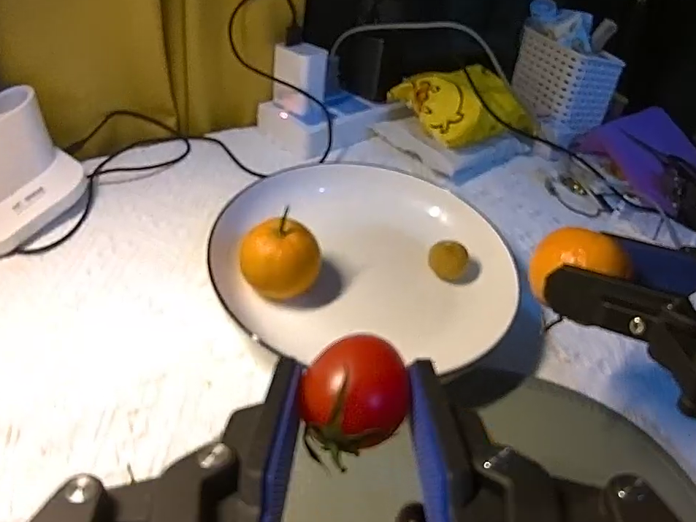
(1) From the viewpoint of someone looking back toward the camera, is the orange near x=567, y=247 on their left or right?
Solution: left
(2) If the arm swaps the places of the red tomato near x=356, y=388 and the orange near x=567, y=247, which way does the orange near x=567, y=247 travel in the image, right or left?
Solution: left
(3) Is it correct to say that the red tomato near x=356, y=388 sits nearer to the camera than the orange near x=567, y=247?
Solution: yes
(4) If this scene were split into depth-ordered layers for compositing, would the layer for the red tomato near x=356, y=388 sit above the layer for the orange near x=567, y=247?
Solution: yes
